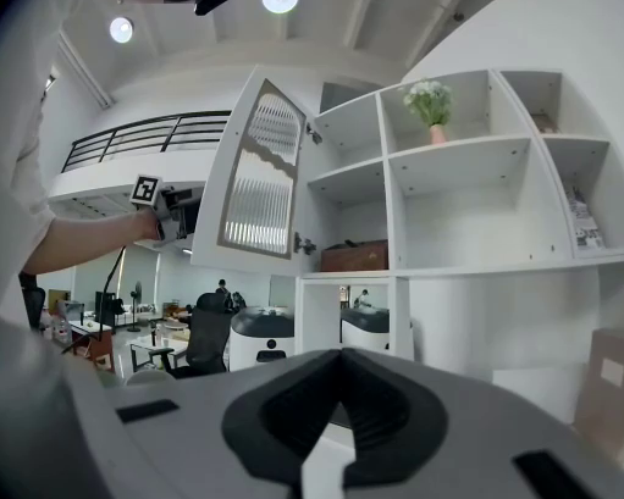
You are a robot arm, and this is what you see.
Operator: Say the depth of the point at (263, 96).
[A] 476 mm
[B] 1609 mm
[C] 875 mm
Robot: [A] 476 mm
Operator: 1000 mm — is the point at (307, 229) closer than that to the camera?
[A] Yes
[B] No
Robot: [A] Yes
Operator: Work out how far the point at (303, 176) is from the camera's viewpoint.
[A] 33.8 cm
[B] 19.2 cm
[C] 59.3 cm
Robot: [C] 59.3 cm
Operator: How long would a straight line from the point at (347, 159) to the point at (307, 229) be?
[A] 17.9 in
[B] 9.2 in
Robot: [A] 17.9 in
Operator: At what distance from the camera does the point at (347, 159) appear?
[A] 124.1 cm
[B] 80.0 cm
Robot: [B] 80.0 cm
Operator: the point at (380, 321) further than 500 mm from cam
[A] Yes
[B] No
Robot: [A] Yes
